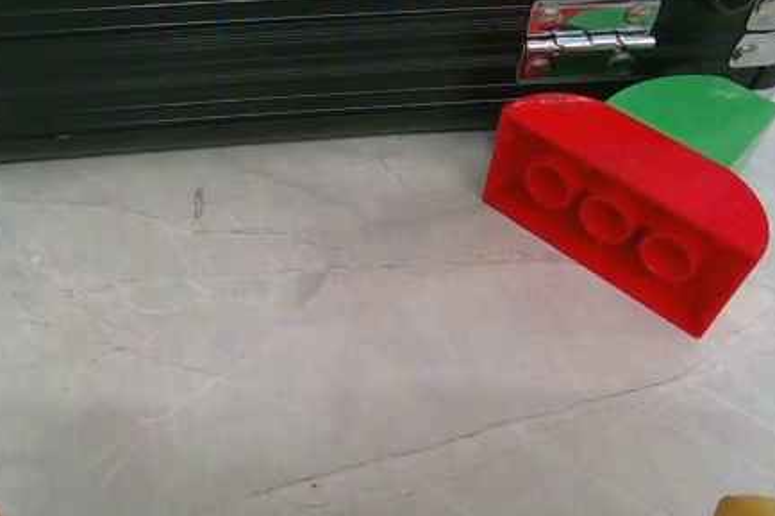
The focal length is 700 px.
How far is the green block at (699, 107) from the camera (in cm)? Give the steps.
Actual size ≈ 2.8 cm
Edges: (648, 80), (759, 139)
Apparent size = √((759 - 648)² + (139 - 80)²) = 126 px
Depth = focal length · actual size / apparent size = 700 · 2.8 / 126 = 15.6 cm
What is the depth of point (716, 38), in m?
0.17
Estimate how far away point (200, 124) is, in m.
0.18
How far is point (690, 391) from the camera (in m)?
0.15
